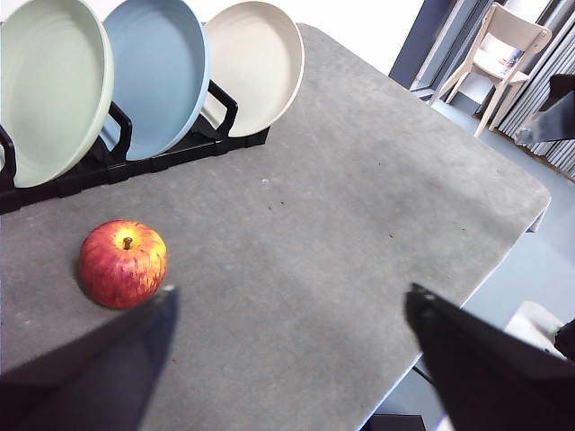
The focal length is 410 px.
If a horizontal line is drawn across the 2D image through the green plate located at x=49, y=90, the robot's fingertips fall below it.
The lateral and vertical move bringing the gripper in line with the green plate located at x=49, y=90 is 25.8cm left and 4.5cm up.
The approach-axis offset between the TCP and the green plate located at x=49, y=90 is 33.8cm.
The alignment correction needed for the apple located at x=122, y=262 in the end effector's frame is 14.5cm left and 8.7cm down.
